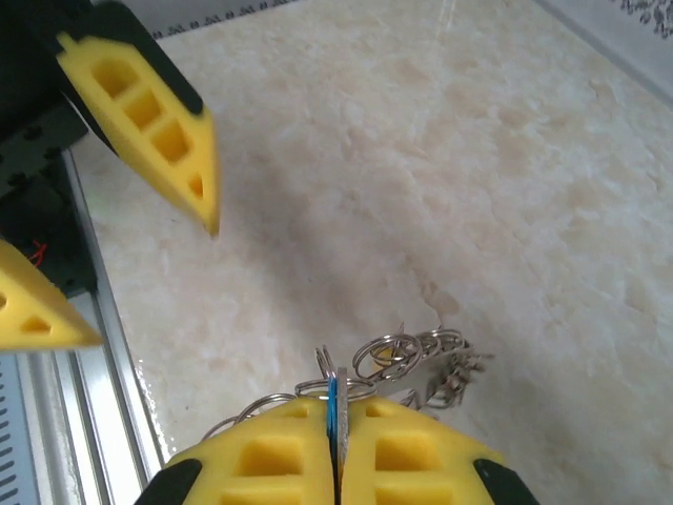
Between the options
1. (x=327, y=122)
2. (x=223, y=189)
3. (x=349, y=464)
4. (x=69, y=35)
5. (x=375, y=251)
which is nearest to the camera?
(x=349, y=464)

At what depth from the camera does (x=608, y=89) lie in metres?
0.550

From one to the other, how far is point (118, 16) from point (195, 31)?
55.5 cm

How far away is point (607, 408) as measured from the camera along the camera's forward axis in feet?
1.163

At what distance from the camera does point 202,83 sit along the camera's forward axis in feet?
1.764

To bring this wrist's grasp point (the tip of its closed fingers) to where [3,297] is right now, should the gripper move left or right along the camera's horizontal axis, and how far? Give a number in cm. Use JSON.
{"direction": "left", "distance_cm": 8.7}

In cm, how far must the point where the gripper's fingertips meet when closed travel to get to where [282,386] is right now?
27.9

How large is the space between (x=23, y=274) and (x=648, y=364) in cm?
46.4

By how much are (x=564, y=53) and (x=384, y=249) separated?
42.7 cm

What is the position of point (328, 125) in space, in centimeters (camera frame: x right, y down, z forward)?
(-1.0, -16.1, 50.6)

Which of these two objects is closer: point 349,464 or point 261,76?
point 349,464

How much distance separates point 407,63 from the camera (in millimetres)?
565

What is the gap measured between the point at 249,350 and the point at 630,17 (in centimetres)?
67.0

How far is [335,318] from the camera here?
38.8 cm

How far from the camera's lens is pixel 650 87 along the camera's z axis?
55.3 cm

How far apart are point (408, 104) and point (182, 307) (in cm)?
36.6

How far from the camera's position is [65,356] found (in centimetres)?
36.5

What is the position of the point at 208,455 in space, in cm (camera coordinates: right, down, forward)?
(-2.0, 3.1, 6.5)

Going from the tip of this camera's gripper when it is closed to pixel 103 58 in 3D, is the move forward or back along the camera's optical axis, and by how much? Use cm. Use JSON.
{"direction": "forward", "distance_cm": 2.2}

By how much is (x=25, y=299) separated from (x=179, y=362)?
0.907ft

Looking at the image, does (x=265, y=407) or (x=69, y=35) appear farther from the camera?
(x=265, y=407)

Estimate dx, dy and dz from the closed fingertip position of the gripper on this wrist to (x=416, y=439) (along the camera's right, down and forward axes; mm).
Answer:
(13, -4, -23)

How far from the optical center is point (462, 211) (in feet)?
1.476

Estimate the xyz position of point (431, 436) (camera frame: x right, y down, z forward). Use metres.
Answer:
(0.016, 0.030, 0.070)

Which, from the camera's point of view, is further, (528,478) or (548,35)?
(548,35)

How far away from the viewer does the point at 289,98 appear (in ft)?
1.730

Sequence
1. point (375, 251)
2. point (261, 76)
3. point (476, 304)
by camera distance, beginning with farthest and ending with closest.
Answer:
point (261, 76) > point (375, 251) > point (476, 304)
